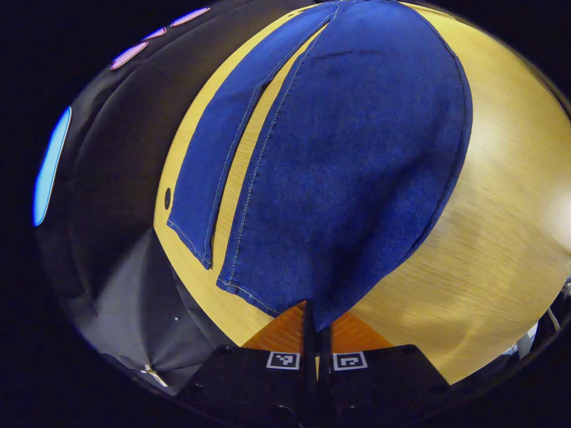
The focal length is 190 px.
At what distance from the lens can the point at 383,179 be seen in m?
0.097

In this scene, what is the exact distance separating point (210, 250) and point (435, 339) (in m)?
0.262

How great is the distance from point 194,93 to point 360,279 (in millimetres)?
576

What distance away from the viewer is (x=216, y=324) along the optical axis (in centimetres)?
24.7

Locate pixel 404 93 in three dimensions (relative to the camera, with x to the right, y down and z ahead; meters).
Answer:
(0.071, -0.090, 0.080)

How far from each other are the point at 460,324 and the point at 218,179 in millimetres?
280

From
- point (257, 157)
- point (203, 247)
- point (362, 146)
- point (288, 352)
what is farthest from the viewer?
point (203, 247)

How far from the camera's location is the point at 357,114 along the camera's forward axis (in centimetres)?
10.4

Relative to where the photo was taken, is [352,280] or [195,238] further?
[195,238]

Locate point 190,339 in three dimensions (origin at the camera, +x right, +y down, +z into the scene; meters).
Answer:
(-0.318, 0.421, 0.405)

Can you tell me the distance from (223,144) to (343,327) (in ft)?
0.809

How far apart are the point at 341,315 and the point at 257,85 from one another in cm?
28.3

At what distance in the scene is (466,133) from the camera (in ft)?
0.187

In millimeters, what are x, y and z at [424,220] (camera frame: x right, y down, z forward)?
(70, 3, 78)

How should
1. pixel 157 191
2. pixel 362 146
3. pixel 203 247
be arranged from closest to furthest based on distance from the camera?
pixel 362 146 < pixel 203 247 < pixel 157 191

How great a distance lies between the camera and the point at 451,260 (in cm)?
7.2

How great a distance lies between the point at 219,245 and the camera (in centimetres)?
22.6

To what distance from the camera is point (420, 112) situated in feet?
0.250

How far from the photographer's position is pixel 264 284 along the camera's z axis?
0.522 feet

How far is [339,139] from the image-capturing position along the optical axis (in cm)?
11.4

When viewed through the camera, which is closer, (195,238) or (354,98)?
(354,98)

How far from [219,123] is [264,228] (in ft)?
0.631
